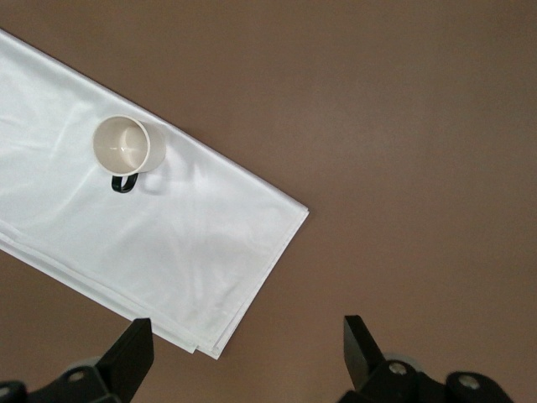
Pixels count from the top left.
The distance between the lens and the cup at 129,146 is 57.8 cm.
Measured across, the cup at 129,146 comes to 10.3 cm.
